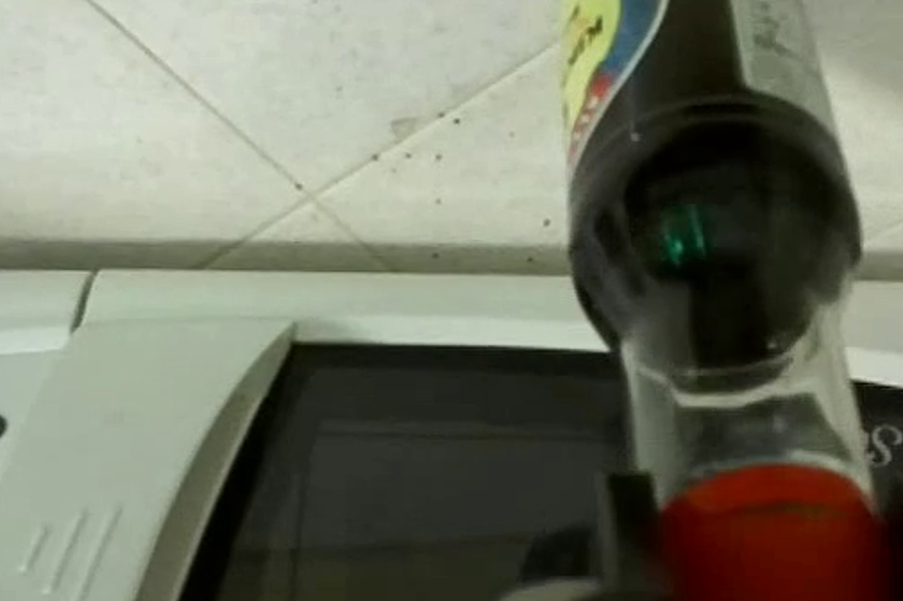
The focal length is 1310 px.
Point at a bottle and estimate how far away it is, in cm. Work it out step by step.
Pixel: (703, 156)
Endpoints: (599, 331), (848, 281)
Span in pixels = sqrt((848 - 599)**2 + (331 - 281)**2) = 254 px
True span ~ 3.9 cm
Depth = focal length * true span / span in pixels = 1310 * 3.9 / 254 = 20.1 cm
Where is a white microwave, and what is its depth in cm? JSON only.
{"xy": [83, 483], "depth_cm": 28.9}
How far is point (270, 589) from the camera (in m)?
0.310
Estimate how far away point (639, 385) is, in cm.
19.7
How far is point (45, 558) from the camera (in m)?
0.273
